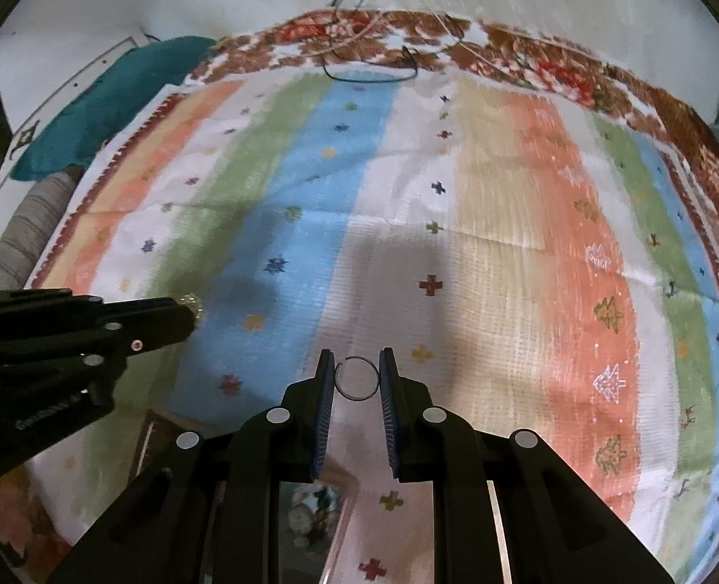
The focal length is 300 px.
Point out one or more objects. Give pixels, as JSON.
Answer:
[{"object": "thin dark wire ring", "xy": [357, 378]}, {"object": "teal cloth", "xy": [115, 102]}]

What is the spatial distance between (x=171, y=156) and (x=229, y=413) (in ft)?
1.40

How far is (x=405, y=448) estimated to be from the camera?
71 millimetres

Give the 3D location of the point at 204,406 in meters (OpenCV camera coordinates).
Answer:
(-0.128, 0.094, 0.208)

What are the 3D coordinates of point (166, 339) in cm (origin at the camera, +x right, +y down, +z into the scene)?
(-8.6, 2.1, 11.2)

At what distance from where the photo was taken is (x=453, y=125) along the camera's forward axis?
0.35 m

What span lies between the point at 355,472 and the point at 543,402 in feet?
0.50

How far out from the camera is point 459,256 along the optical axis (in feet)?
0.82

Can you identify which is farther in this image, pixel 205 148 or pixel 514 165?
pixel 205 148

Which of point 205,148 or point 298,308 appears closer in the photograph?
point 298,308

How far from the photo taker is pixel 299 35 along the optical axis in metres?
0.57

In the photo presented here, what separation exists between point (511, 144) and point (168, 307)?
0.42 metres

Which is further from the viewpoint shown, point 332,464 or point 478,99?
point 478,99

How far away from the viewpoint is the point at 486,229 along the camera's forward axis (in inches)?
10.33

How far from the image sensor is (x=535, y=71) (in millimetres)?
430

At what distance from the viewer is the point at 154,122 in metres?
0.48

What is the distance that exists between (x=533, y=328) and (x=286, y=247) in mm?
233

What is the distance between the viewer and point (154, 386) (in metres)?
0.21
